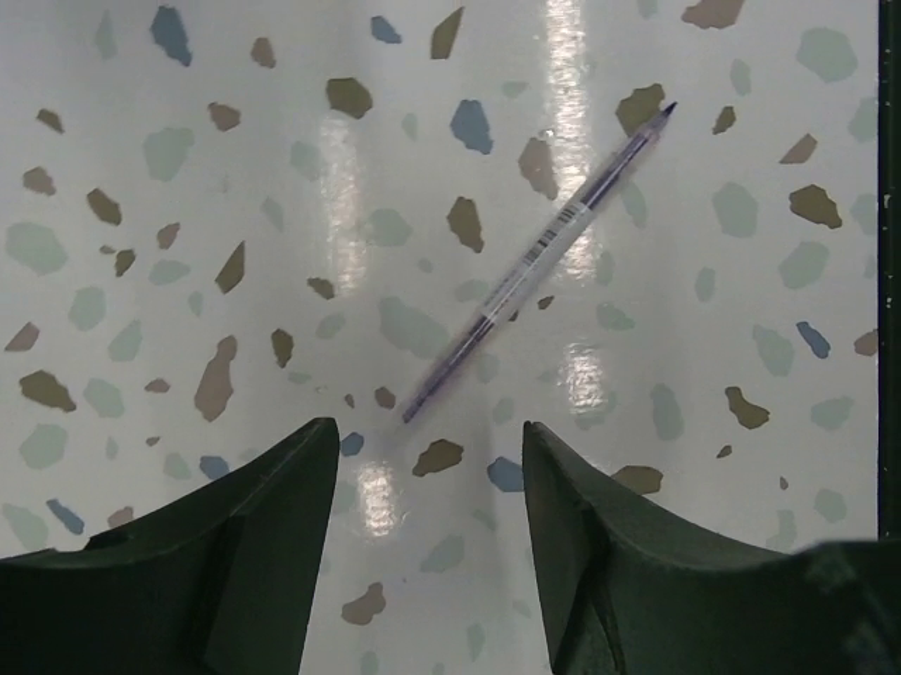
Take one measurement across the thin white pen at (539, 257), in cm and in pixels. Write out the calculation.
Physical span ≈ 13.8 cm
Edges: (404, 423), (660, 111)
Apparent span = √((660 - 404)² + (423 - 111)²) = 404 px
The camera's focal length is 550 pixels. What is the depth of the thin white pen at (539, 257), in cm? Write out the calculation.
Distance from the camera = focal length × physical span / apparent span = 550 × 13.8 / 404 = 18.8 cm
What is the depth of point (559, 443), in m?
0.12
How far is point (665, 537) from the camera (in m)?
0.07
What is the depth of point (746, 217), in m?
0.19
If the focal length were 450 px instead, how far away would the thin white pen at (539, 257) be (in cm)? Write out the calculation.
Distance from the camera = focal length × physical span / apparent span = 450 × 13.8 / 404 = 15.4 cm
